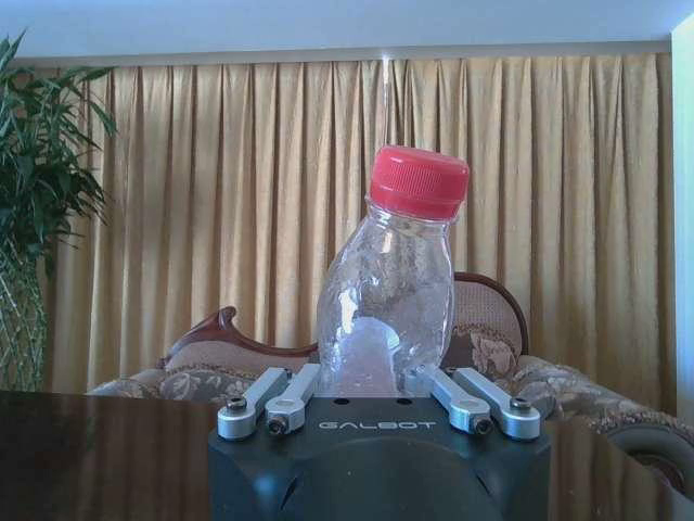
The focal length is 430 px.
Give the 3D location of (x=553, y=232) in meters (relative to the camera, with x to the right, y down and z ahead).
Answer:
(1.211, -0.174, 2.421)

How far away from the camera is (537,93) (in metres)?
2.452

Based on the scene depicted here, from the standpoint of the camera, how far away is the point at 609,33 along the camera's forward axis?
2055mm

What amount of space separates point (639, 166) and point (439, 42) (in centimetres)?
133.0

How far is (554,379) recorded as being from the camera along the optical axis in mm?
1427

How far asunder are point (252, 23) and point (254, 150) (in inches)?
28.54

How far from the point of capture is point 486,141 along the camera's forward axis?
8.124ft

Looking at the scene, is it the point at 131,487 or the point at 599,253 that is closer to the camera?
the point at 131,487

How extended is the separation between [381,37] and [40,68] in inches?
80.72

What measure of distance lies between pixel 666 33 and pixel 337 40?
1.591 meters

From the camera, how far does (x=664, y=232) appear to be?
7.632 ft

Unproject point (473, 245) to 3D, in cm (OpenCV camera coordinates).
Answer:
(76.1, -10.1, 246.3)

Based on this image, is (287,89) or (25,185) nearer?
(25,185)

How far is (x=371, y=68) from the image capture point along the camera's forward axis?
2.510 m

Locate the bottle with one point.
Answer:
(388,293)

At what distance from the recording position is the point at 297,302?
2.491m

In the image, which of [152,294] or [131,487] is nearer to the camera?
[131,487]

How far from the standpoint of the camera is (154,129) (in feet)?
8.585
